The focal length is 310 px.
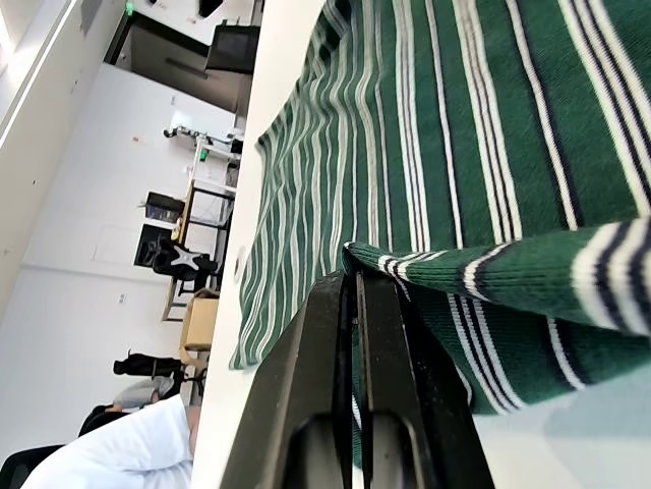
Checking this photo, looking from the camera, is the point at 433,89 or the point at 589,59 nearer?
the point at 589,59

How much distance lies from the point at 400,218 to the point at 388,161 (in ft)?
0.132

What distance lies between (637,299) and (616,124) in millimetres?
59

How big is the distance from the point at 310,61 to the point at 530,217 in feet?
1.102

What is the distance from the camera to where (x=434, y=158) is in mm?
145

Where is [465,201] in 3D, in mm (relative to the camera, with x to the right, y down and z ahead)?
(52, -25, 127)

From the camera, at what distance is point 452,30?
152 millimetres

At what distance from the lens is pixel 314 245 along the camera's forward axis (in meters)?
0.234

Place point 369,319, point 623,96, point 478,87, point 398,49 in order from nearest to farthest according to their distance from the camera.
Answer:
point 369,319 < point 623,96 < point 478,87 < point 398,49

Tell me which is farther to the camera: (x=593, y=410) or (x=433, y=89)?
(x=433, y=89)

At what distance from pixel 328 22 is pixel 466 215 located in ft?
0.923

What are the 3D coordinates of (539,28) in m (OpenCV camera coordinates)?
(0.075, -0.088, 0.115)

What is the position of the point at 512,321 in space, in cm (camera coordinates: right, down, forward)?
(4.4, 1.5, 7.8)

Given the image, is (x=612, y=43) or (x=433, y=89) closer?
(x=612, y=43)

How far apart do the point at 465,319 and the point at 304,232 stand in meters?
0.193

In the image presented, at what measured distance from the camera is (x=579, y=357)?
0.249ft

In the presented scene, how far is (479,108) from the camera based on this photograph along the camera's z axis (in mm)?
130

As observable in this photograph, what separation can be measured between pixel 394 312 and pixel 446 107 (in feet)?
0.392

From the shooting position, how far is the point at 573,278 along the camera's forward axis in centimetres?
6.8

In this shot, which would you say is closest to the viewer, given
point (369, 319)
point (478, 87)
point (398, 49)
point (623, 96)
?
point (369, 319)

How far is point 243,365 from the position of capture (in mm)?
389

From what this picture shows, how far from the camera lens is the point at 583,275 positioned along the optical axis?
67 mm

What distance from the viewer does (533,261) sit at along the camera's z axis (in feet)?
0.229
